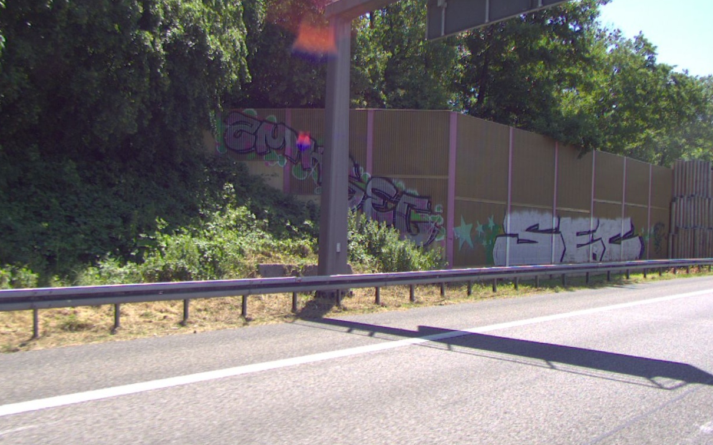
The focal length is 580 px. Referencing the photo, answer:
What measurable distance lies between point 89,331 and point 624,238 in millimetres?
30390

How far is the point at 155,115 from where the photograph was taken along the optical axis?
1720 cm

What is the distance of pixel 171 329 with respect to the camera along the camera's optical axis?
361 inches

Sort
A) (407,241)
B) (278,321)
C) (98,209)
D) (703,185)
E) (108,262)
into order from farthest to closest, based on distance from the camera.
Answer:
(703,185) > (407,241) > (98,209) > (108,262) > (278,321)

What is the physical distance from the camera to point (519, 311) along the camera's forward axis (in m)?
12.8

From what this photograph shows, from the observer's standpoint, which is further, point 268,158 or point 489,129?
point 489,129

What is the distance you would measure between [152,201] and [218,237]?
2.74m

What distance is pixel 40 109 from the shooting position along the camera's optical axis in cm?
1392

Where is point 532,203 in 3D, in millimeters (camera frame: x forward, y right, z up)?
(25848, 7352, 769)

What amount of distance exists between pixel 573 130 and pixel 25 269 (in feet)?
76.8

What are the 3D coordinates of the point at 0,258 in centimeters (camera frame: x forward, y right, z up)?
(1064, -692, -65)

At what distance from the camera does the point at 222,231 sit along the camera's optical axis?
48.1 ft

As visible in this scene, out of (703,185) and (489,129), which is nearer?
(489,129)

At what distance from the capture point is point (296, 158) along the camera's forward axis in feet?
69.9

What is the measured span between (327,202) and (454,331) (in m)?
5.91

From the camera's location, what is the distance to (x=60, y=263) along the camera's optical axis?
11.3 m

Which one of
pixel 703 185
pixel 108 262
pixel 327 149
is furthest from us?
pixel 703 185

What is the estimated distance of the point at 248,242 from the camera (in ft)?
49.2

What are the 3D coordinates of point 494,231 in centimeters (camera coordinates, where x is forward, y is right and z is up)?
(2367, 532, -35)

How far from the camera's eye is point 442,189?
21.6 metres

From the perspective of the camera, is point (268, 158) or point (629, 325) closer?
point (629, 325)

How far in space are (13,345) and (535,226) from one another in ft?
73.3

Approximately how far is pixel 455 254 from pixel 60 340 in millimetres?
15790
